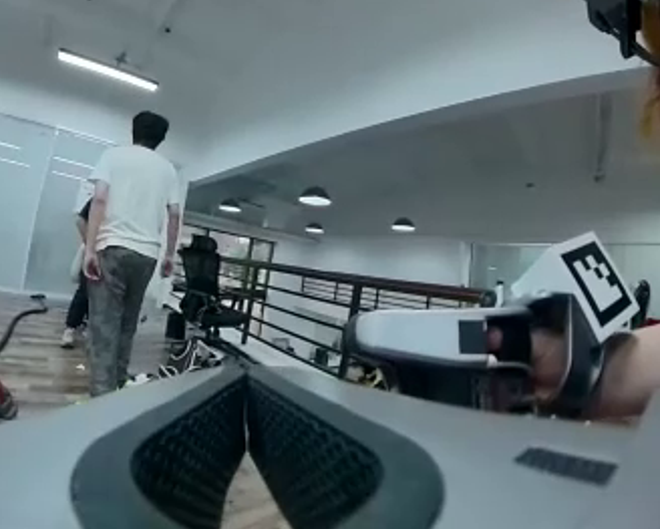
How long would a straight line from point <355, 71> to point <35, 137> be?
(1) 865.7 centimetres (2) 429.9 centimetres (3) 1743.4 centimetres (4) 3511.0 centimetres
2
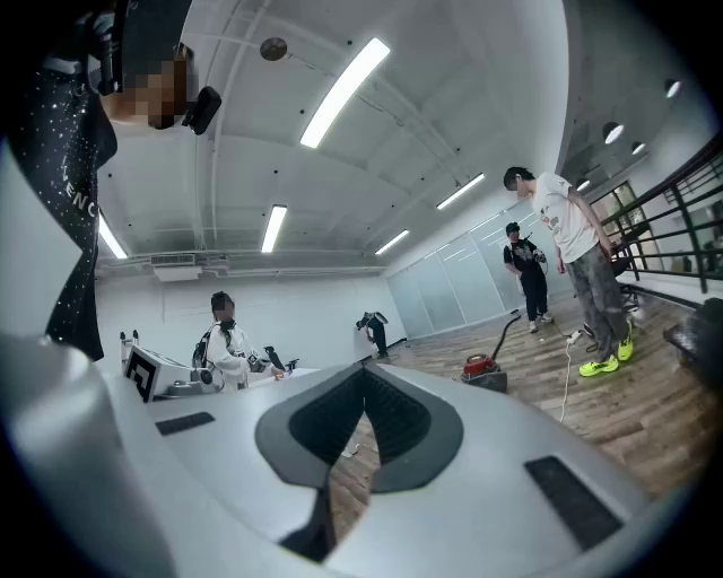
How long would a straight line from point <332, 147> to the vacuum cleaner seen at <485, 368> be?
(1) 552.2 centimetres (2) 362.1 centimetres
2
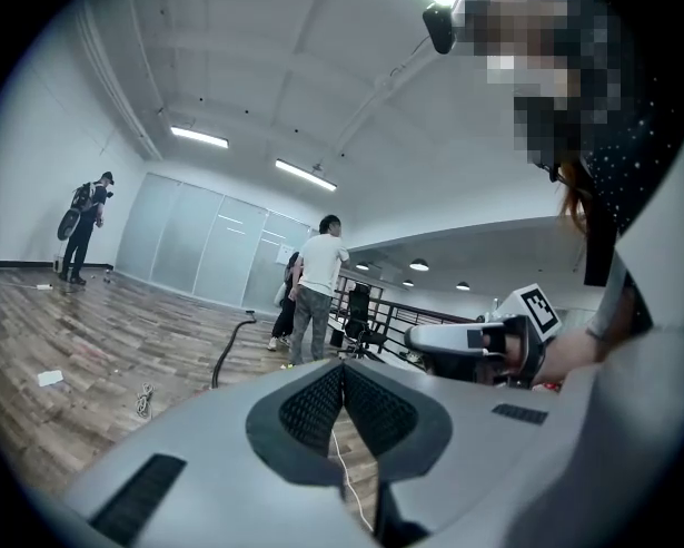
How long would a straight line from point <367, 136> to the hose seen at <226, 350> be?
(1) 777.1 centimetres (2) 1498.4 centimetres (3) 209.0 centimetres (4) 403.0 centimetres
4
